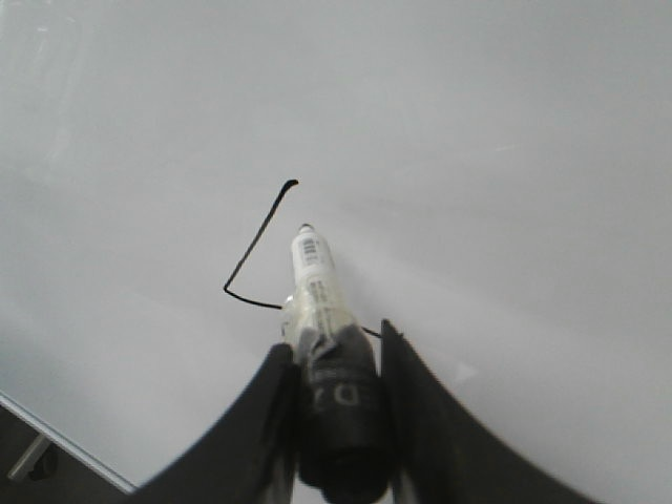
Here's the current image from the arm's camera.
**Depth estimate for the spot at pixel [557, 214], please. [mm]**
204

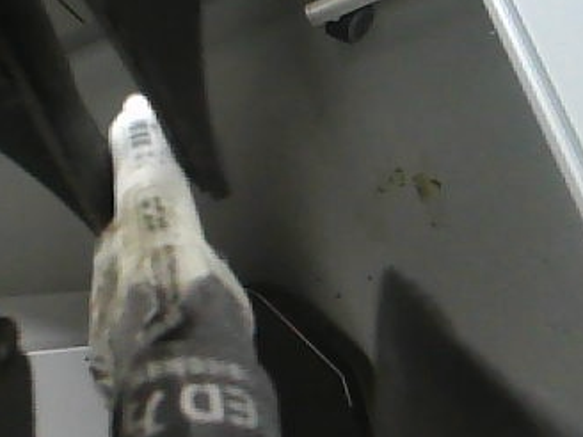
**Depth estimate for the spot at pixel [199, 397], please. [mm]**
106

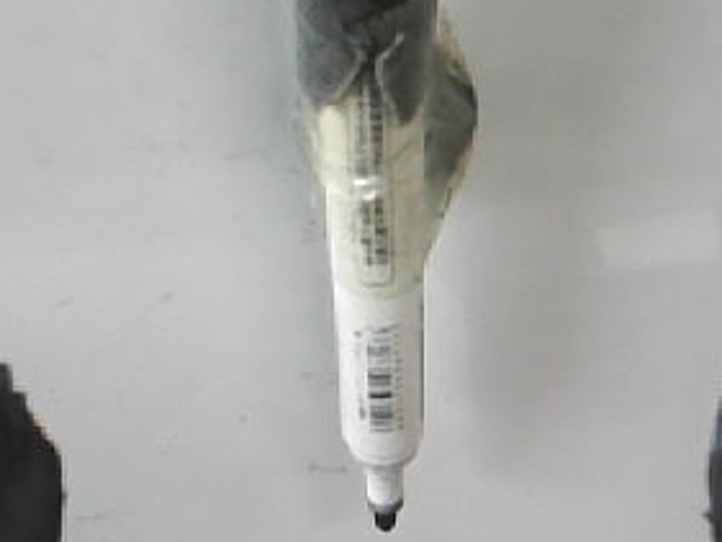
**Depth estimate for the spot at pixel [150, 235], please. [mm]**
225

